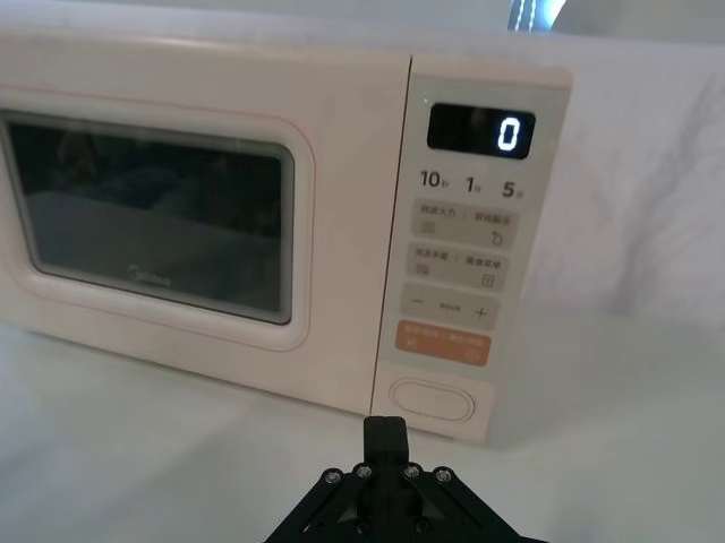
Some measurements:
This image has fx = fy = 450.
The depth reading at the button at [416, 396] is 304 mm.
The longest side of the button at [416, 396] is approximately 57 mm.
